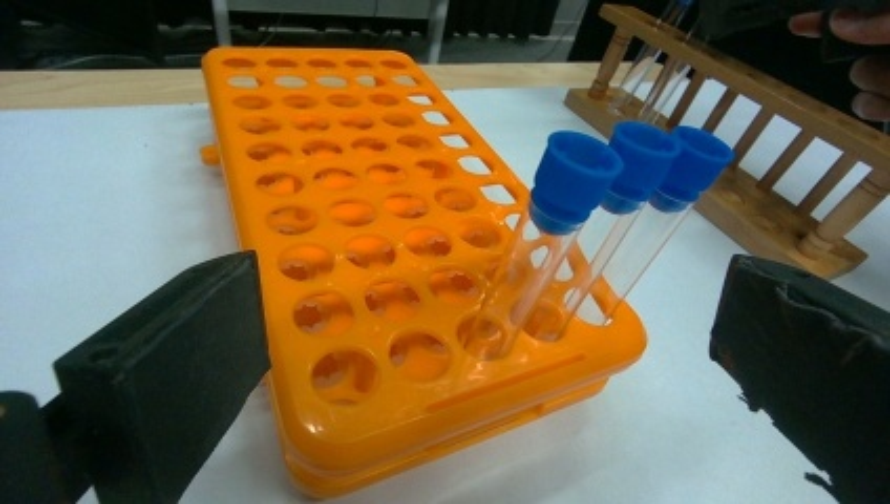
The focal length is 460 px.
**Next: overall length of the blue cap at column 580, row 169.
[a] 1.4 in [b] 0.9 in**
b

